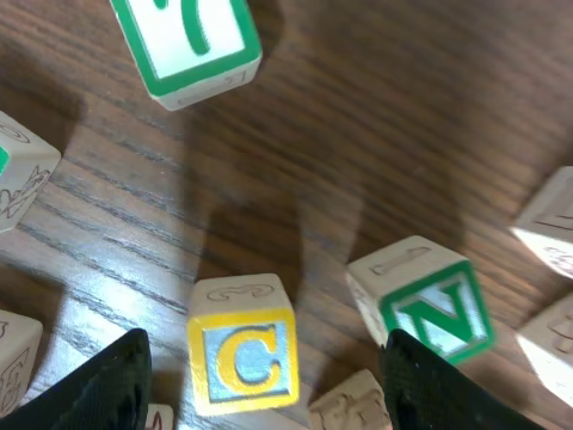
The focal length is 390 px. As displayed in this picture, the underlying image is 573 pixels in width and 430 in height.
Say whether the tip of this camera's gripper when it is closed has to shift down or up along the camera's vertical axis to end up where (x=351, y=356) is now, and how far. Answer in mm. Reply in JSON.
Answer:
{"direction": "down", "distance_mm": 18}

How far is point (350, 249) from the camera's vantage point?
0.138m

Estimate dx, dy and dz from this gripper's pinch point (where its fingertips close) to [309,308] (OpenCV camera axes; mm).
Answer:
(15, 0, 44)

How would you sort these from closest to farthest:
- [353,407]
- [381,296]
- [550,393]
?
[381,296] → [353,407] → [550,393]

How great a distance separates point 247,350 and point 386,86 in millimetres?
94

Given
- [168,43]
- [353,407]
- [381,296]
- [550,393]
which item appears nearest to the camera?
[168,43]

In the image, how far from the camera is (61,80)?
115mm

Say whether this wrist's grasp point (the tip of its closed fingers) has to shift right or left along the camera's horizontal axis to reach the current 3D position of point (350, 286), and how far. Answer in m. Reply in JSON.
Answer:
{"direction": "right", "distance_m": 0.029}

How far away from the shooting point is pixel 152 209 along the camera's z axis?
0.125 m

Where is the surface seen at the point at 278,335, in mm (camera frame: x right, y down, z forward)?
(-2, 33, 106)

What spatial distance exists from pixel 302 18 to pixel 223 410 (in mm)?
120

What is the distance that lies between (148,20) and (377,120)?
7.8cm

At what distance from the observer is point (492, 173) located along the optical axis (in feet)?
0.464

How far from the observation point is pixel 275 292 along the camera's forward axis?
116 mm

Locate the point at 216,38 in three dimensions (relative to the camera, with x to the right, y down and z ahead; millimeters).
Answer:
(-17, -42, 91)

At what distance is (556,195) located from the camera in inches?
5.39

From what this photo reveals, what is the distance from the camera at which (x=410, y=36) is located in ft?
0.425

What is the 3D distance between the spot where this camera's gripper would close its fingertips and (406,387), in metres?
0.034

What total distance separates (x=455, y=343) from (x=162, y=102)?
4.19 inches

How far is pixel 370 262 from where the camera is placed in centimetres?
13.3

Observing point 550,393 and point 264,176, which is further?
point 550,393

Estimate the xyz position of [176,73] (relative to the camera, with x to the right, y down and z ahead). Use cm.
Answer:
(-2.7, -3.4, 9.1)

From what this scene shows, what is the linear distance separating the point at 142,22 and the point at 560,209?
0.452 feet

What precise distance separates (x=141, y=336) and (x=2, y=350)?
0.165 feet

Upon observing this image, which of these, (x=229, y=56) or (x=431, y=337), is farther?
(x=431, y=337)

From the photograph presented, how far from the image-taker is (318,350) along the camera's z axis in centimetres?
14.2

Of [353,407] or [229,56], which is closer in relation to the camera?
[229,56]
